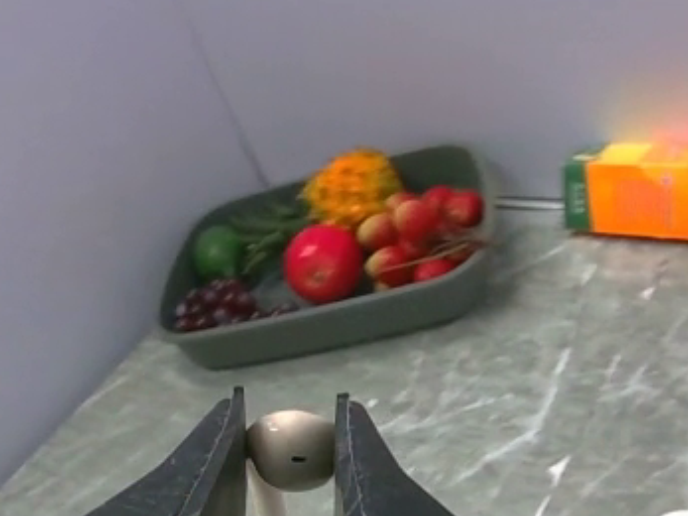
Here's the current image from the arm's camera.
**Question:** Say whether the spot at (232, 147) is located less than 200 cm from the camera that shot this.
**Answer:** yes

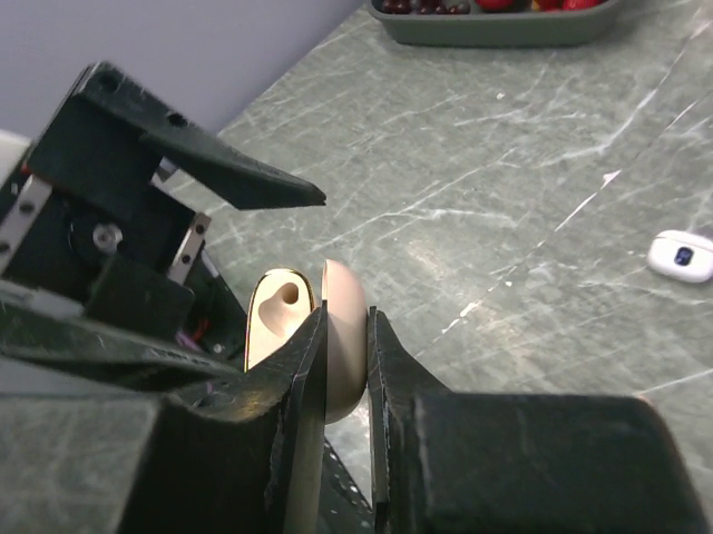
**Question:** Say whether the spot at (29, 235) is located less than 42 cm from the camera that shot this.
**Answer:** yes

